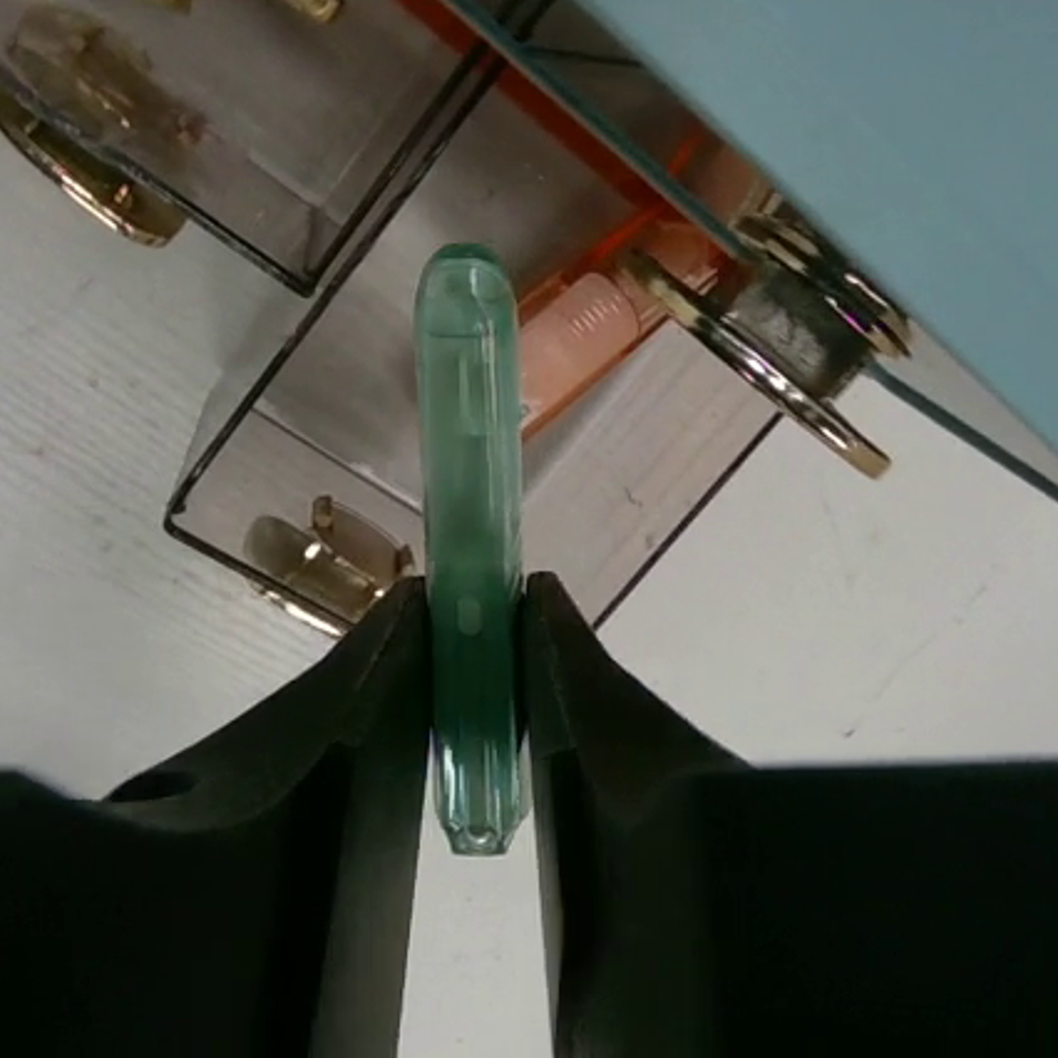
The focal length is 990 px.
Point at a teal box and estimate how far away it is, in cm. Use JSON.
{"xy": [957, 90], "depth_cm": 7.5}
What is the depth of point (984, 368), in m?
0.084
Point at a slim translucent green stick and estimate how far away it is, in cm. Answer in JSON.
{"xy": [465, 490], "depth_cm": 12.9}
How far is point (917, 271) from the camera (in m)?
0.079
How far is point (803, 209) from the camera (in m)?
0.076
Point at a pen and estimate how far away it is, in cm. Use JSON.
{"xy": [465, 540], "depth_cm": 12.9}
